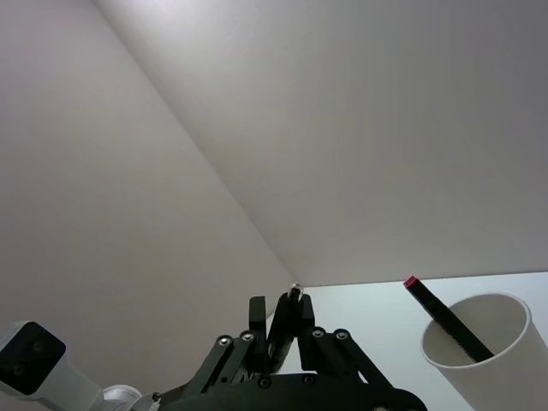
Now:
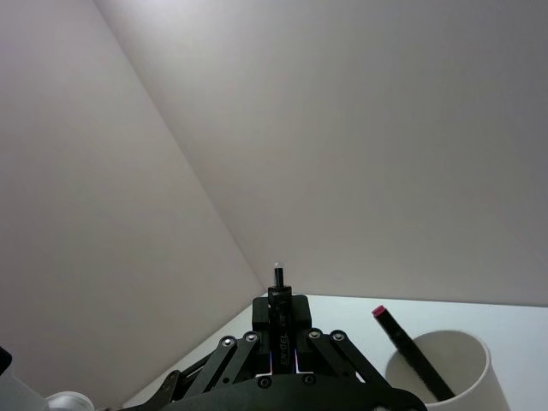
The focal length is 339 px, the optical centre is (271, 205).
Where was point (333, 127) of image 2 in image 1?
[348, 109]
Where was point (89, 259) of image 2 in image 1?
[127, 266]
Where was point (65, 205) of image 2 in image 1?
[100, 217]
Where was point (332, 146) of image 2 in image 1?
[349, 129]
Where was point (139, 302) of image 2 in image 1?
[177, 304]
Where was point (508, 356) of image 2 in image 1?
out of view
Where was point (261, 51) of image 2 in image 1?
[269, 44]
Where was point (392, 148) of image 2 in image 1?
[410, 122]
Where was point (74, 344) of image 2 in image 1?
[121, 348]
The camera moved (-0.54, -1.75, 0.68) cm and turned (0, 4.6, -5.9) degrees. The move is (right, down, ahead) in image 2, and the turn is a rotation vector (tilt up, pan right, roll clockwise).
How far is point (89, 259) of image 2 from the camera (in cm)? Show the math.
In image 1: (127, 266)
Lens distortion: small
With the camera's turn undone = (127, 266) rotated by (0, -4.6, 5.9) degrees = (88, 251)
Shift in y = 251 − 259 = -8 px, too small to triangulate
Depth ≈ 80.6 cm
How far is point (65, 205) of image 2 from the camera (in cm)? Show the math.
In image 1: (100, 217)
Lens distortion: small
With the camera's turn undone = (100, 217) rotated by (0, -4.6, 5.9) degrees = (64, 198)
Shift in y = 198 − 205 = -7 px, too small to triangulate
Depth ≈ 78.9 cm
